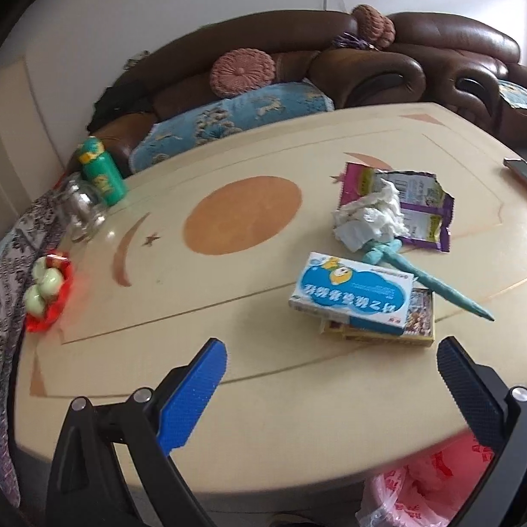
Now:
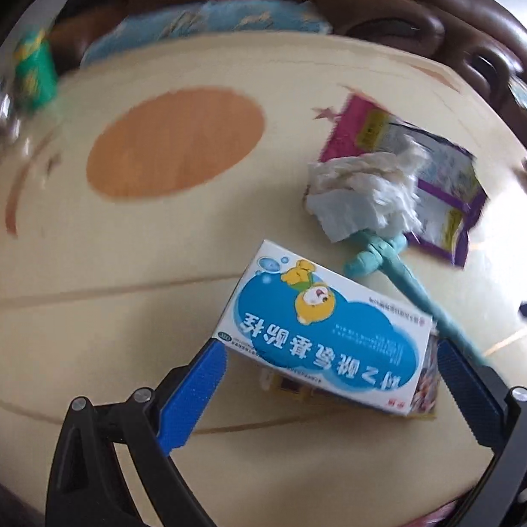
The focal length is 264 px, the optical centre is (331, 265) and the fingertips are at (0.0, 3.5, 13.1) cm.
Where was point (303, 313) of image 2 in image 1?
[334, 280]
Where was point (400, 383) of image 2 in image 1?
[395, 309]
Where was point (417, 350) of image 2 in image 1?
[403, 291]
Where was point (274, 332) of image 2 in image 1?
[321, 290]
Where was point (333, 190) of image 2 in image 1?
[347, 222]
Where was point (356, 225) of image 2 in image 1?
[364, 239]
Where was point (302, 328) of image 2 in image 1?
[335, 286]
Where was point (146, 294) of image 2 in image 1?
[247, 300]
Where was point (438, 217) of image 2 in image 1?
[422, 223]
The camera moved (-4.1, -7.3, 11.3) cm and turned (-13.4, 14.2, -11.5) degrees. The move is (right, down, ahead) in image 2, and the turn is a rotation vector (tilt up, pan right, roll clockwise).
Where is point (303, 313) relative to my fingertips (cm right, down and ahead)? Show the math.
Same point in image 1: (334, 280)
Lens distortion: small
With the camera's turn undone = (334, 280) rotated by (13.4, -14.2, 11.5) degrees = (270, 211)
Disparity in y = 211 − 313 = -102 px
Pixels from centre = 211 − 265 = -54 px
Depth = (focal length × move down − pixels from centre × move ahead) / disparity = (264 × (-7.3) − (-54) × 11.3) / (-102) = (-1927.2 − (-610.2)) / (-102) = -1317 / (-102) = 12.9 cm
Right of the camera = (x − centre x) × depth / focal length = (303 − 331) × 12.9 / 264 = -1.4 cm
Down from the camera = (y − centre y) × depth / focal length = (313 − 265) × 12.9 / 264 = 2.3 cm
From the fingertips = (right, down, depth) − fingertips = (-1.4, 2.3, 12.9) − (0.0, 3.5, 13.1) = (-1.4, -1.2, -0.2) cm
Between the fingers? maybe
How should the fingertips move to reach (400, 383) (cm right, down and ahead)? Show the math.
Same point in image 1: (395, 309)
Lens distortion: too large to triangulate
Depth ≈ 12.6 cm
Right of the camera ≈ 3.6 cm
Down from the camera ≈ 6.3 cm
From the fingertips = (right, down, depth) − fingertips = (3.6, 6.3, 12.6) − (0.0, 3.5, 13.1) = (3.6, 2.8, -0.5) cm
Between the fingers? no
